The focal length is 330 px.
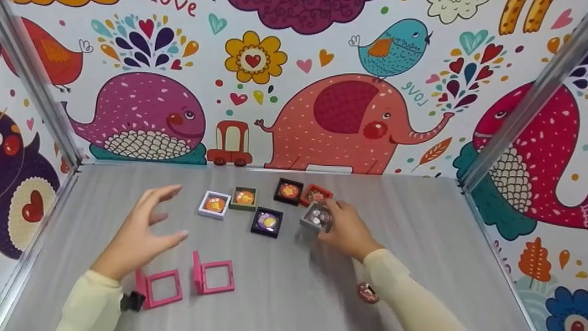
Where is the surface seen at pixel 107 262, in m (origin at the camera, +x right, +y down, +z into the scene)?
(-0.276, 0.143, 0.453)

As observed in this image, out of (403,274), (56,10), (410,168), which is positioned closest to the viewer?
(403,274)

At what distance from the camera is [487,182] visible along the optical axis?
3.377ft

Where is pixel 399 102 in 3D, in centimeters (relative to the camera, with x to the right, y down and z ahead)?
(26.3, -15.7, 87.5)

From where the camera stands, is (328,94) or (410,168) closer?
(328,94)

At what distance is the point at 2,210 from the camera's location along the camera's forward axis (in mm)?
672

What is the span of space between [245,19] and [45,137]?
0.621m

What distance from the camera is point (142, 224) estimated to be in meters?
0.484

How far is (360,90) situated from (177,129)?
19.58 inches

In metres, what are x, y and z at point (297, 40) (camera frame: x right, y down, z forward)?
(0.005, -0.273, 0.739)

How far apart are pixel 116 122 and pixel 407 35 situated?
0.757 meters

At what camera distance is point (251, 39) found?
2.403 ft

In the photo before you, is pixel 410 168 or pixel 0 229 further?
pixel 410 168

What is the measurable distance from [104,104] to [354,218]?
0.691 meters

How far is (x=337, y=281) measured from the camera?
0.766m

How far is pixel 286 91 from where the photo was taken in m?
0.829

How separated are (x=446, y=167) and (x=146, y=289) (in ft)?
2.965

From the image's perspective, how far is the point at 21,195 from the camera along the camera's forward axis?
2.404 feet

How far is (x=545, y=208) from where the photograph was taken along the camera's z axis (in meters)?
0.824

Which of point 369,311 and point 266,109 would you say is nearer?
point 369,311

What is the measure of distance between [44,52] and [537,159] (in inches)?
47.02

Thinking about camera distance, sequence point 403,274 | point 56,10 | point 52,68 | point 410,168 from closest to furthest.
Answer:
point 403,274 → point 56,10 → point 52,68 → point 410,168

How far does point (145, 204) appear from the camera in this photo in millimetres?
496
